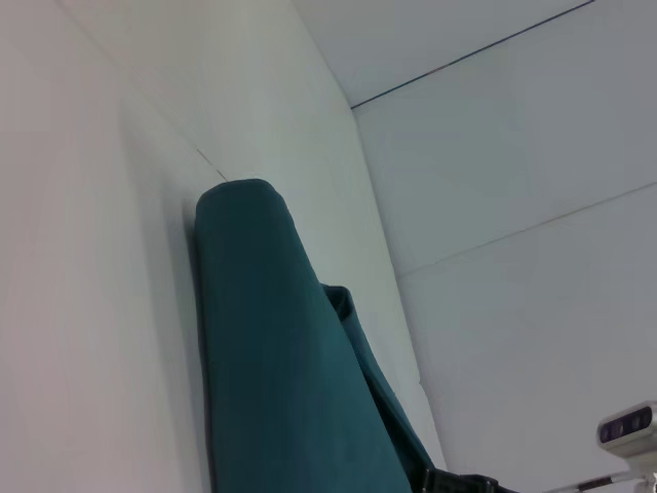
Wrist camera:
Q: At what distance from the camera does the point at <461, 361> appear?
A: Approximately 0.928 meters.
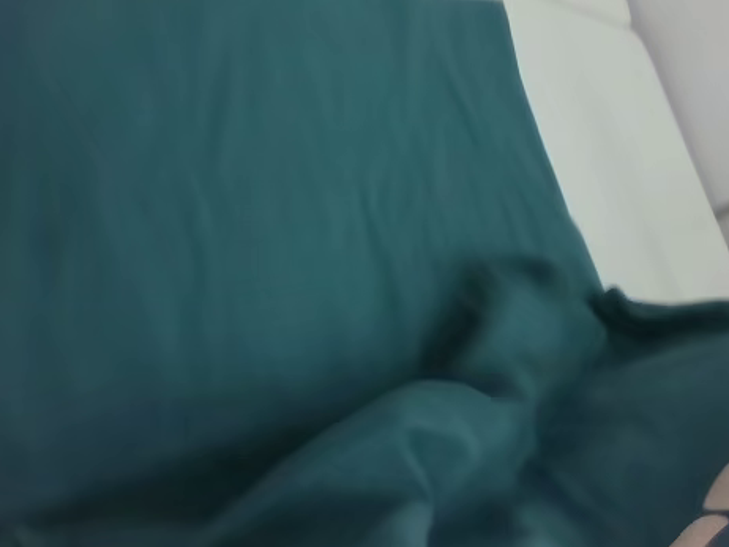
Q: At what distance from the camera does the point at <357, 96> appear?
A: Approximately 0.496 meters.
